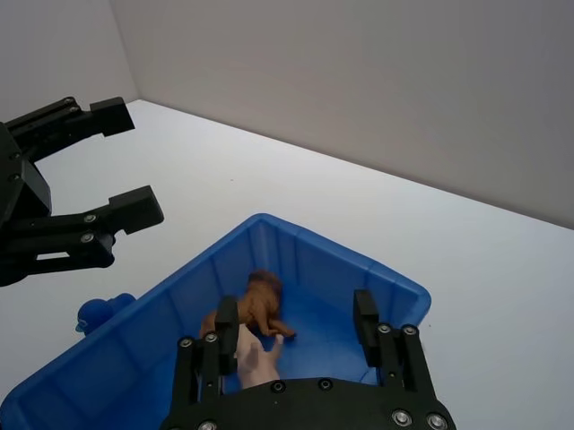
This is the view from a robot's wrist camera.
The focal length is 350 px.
[INFO] the point at (x=89, y=51) z-depth: 719 mm.
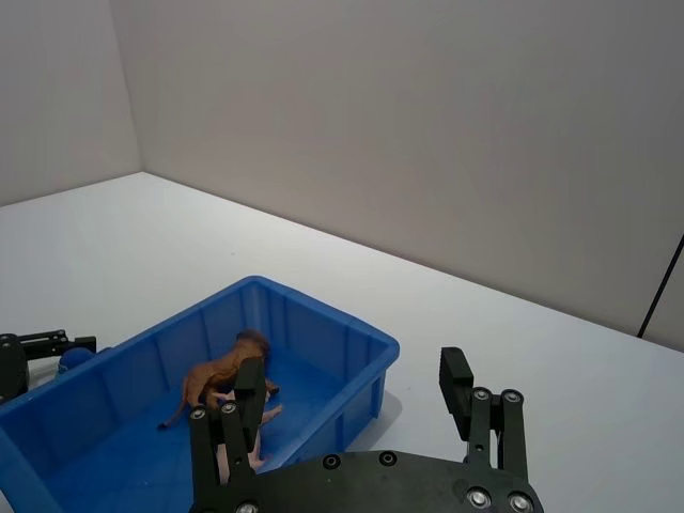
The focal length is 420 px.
[INFO] the point at (x=421, y=141) z-depth: 534 mm.
